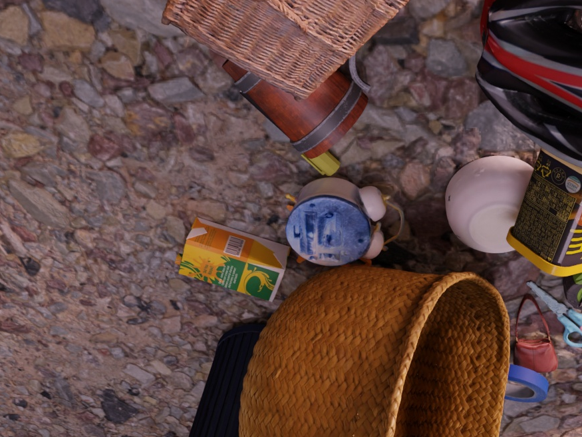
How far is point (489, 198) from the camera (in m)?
0.600
